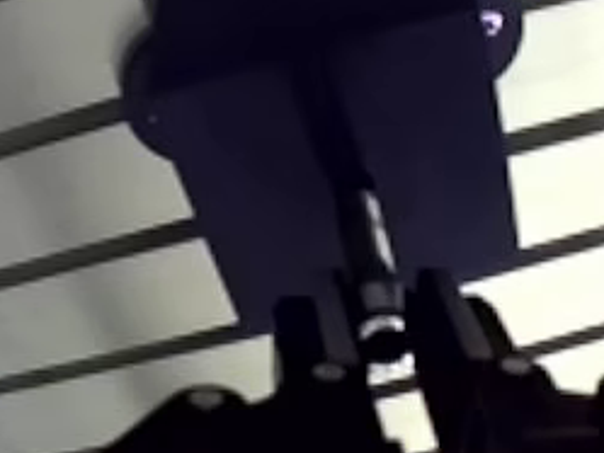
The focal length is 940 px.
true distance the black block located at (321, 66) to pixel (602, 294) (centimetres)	19.4
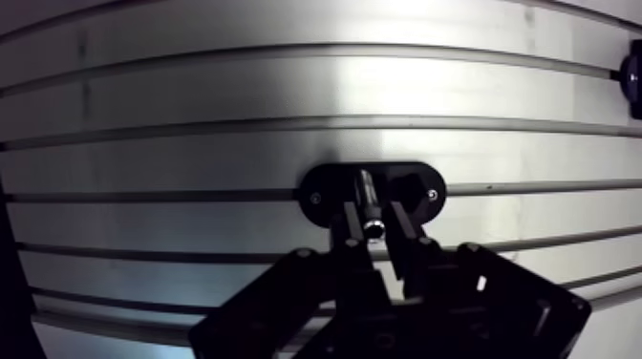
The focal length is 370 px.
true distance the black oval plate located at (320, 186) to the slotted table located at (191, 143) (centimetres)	9.6
